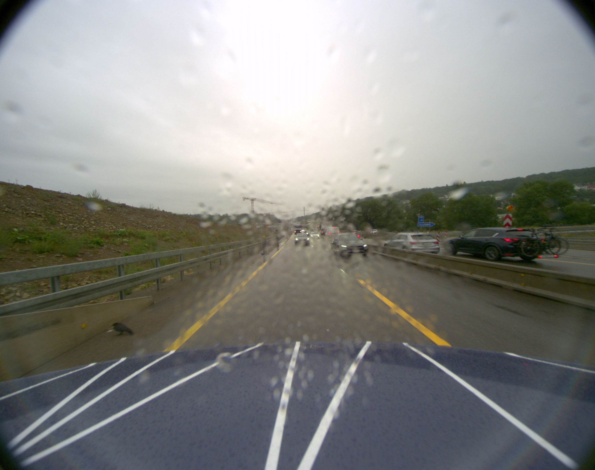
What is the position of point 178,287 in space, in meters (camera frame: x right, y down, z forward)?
(-4.18, 1.75, 7.29)

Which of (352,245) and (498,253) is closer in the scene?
(498,253)

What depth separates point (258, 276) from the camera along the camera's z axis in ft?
27.4

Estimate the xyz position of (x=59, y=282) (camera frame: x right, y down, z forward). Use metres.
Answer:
(-4.12, 0.78, 3.60)

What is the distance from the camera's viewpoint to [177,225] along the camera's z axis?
71.1ft

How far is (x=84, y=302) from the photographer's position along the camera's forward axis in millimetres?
3842

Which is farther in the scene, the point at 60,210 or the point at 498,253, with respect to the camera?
the point at 60,210

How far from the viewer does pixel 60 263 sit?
25.4 feet

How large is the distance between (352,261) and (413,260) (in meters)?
3.03

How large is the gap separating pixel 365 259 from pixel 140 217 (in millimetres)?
18050

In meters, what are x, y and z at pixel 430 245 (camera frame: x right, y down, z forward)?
(6.71, 0.42, 10.65)

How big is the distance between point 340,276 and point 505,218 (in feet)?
42.4

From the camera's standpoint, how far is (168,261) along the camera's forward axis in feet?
21.8

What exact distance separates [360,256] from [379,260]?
214 centimetres

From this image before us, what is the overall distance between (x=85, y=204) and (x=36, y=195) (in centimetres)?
220

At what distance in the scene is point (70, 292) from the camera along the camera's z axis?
6346mm

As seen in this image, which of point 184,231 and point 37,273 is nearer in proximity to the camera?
point 37,273

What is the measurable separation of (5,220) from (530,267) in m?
21.8

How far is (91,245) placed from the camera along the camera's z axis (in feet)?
32.2

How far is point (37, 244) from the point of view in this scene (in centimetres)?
817

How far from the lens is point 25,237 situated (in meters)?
8.12

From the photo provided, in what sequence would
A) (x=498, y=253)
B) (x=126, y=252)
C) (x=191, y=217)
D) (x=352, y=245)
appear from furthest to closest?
(x=191, y=217) → (x=352, y=245) → (x=126, y=252) → (x=498, y=253)

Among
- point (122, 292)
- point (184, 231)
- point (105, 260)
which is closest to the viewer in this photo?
point (122, 292)
